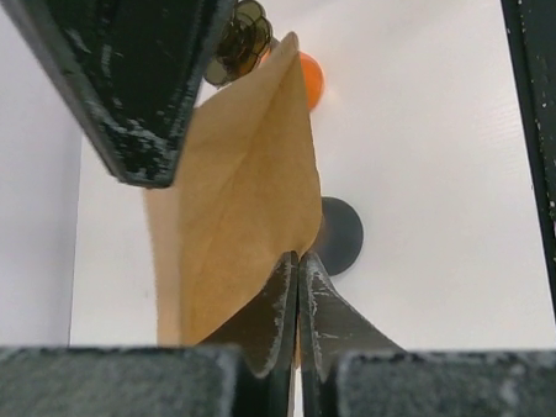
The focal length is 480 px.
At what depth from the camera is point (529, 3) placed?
0.47 m

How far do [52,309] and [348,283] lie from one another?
1.716ft

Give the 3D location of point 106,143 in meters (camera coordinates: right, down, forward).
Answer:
(-0.037, -0.014, 0.105)

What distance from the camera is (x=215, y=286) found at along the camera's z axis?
6.42 inches

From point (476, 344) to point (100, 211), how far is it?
607mm

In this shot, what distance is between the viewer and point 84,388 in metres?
0.03

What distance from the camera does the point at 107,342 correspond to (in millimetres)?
737

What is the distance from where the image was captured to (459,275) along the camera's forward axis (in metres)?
0.46

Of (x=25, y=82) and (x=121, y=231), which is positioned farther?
(x=25, y=82)

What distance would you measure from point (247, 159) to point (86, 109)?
71mm

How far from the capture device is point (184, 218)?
16.6cm

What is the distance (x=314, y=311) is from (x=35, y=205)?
809mm

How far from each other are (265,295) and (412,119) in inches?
17.88

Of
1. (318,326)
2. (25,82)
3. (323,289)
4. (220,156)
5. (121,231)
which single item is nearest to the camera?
(318,326)

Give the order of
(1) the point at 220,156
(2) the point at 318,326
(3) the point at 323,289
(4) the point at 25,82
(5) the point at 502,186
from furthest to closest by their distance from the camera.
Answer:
(4) the point at 25,82 > (5) the point at 502,186 > (1) the point at 220,156 > (3) the point at 323,289 > (2) the point at 318,326

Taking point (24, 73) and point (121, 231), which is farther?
point (24, 73)

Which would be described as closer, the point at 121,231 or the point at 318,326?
the point at 318,326

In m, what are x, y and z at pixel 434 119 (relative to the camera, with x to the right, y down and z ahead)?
(0.168, -0.095, 0.505)

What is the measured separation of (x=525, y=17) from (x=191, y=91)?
0.48 m

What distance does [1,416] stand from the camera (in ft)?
0.11

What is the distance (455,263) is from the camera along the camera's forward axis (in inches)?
18.45

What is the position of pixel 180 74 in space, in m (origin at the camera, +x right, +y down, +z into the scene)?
(-0.021, -0.030, 0.107)

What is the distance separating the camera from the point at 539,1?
462mm
